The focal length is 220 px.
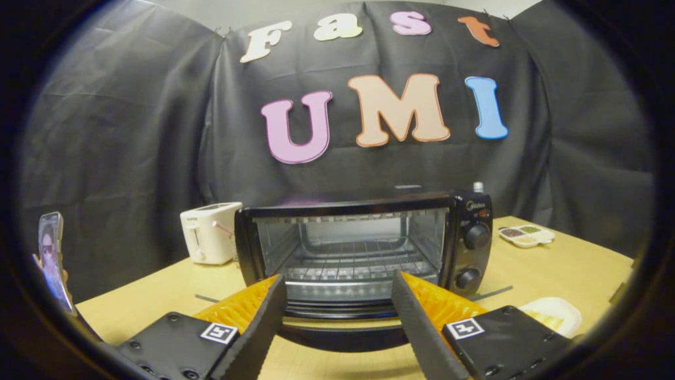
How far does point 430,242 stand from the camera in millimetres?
318

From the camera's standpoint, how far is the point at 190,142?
809 mm

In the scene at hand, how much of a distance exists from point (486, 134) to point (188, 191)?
1282mm

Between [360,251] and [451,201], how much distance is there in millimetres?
278

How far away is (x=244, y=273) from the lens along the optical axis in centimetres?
26.1

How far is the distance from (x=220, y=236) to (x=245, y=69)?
2.983 ft

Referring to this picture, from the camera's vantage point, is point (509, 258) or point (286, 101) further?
point (286, 101)

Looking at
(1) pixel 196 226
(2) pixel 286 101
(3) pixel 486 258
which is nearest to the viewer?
(3) pixel 486 258

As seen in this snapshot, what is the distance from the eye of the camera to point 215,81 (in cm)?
86.2

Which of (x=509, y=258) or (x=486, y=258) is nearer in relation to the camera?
(x=486, y=258)

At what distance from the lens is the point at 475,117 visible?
0.671m

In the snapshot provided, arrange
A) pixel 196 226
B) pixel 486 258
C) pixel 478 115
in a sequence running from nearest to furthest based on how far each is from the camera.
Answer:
pixel 486 258 < pixel 196 226 < pixel 478 115

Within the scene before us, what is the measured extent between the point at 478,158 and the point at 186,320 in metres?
0.899

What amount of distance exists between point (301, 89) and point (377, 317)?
0.888 meters

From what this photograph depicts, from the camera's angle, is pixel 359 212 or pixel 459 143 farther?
pixel 459 143

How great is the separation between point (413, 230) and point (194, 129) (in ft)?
3.332

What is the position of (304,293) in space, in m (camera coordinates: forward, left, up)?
(0.315, 0.055, -0.195)

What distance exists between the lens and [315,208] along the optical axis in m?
0.256

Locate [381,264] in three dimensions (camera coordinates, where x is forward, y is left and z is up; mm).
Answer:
(397, -85, -167)

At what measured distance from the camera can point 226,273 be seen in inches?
17.58

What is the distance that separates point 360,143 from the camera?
0.758 meters

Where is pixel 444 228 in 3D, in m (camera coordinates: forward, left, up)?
(0.262, -0.144, -0.059)

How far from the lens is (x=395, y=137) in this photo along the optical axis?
2.407ft
